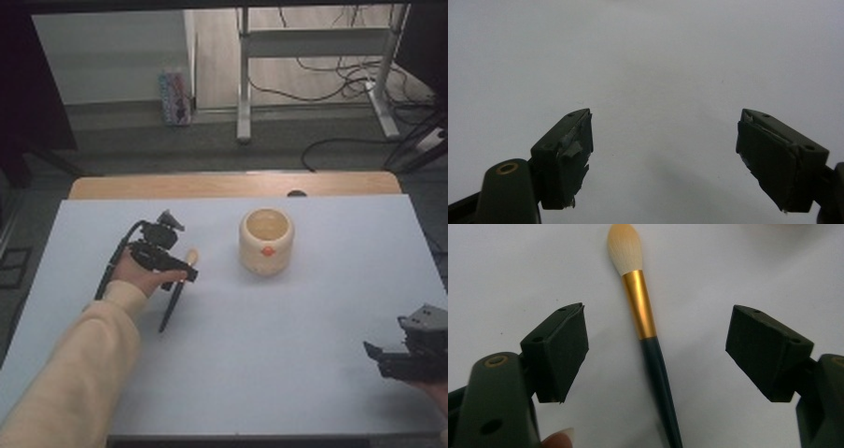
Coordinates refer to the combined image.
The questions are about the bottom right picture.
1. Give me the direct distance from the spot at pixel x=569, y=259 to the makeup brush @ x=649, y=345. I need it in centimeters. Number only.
8.4
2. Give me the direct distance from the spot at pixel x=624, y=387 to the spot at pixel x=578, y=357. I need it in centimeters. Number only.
5.5
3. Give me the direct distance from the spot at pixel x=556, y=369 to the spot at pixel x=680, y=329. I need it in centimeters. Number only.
9.7
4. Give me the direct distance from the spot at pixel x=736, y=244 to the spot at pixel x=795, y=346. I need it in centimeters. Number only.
11.6
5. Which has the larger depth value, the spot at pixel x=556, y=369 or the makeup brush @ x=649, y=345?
makeup brush @ x=649, y=345
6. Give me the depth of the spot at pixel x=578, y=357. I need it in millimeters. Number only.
98
